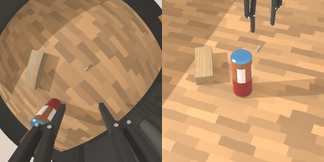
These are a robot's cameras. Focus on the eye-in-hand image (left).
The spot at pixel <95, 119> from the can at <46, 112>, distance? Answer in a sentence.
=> From the spot at pixel <95, 119> to the can at <46, 112> it is 19.7 centimetres.
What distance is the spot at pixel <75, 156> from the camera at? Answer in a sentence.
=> The estimated depth of the spot at pixel <75, 156> from the camera is 96.7 centimetres.
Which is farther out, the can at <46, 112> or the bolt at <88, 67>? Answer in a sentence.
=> Checking the can at <46, 112> against the bolt at <88, 67>, the farther from the camera turns out to be the bolt.
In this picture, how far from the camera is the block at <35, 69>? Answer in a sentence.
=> Looking through the camera, the block at <35, 69> is about 20.3 centimetres away.
